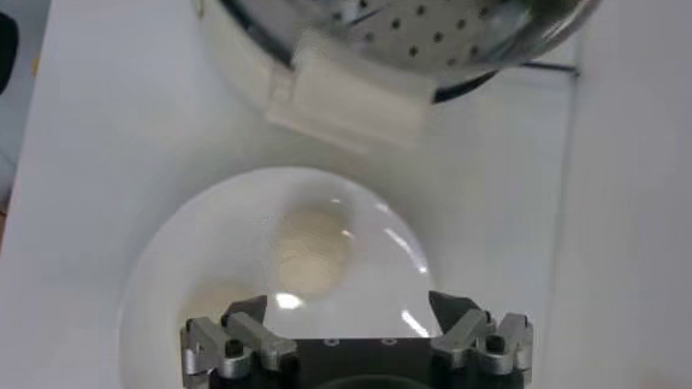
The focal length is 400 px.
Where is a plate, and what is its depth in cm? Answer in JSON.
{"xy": [207, 264], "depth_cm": 37.3}
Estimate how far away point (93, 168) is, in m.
0.355
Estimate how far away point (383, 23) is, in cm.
28.4
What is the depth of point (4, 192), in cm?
80.5
